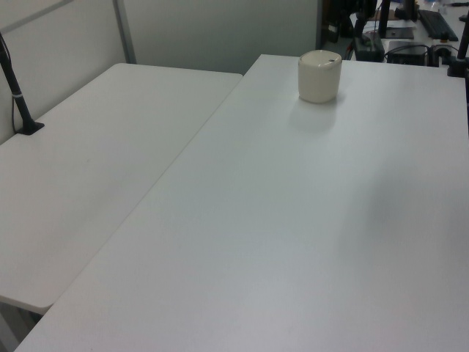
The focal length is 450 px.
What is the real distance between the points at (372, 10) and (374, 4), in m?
0.013
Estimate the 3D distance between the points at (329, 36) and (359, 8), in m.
0.089
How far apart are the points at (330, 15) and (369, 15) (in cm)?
12.8
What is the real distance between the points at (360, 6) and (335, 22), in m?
0.084
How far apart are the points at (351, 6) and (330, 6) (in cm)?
4.9
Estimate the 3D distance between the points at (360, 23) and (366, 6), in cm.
4.9
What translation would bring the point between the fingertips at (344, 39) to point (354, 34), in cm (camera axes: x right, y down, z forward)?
2.9, -1.9, 2.7
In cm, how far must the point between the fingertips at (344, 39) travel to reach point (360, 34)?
4.6
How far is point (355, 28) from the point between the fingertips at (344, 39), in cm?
4.7
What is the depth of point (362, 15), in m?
1.037
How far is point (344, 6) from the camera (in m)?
0.978
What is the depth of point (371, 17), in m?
1.039
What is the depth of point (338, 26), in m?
0.984
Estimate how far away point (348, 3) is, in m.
0.962
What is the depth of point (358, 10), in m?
0.997
